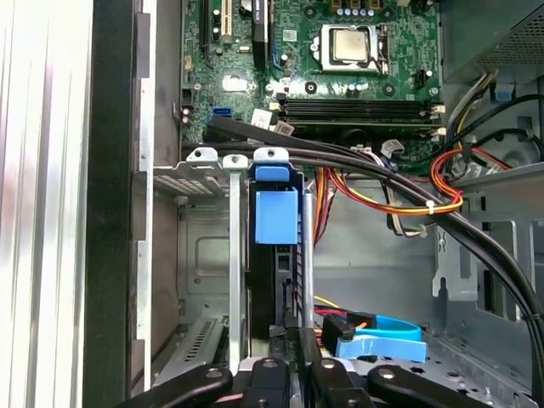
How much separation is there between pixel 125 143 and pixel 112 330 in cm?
8.2

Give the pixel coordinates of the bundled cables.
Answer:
(383, 199)

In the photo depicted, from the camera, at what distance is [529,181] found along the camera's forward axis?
0.214 m

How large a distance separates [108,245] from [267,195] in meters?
0.076

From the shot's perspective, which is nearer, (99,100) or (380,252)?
(99,100)

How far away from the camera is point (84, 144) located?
1.056ft

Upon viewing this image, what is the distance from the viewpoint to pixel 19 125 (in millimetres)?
321

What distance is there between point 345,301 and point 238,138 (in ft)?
0.605

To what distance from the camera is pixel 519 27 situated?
0.788 ft

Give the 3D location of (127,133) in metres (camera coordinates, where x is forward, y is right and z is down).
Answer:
(0.149, -0.065, -0.034)

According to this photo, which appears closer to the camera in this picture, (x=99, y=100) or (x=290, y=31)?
(x=99, y=100)

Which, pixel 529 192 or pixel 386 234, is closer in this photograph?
pixel 529 192

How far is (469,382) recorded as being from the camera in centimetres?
21.3

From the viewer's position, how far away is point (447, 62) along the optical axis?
32.2 cm

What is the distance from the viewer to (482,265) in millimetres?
318

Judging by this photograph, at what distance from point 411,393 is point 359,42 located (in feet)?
1.001

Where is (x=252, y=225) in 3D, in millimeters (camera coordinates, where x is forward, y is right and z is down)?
(169, -10, 9)

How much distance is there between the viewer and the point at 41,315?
1.020 feet
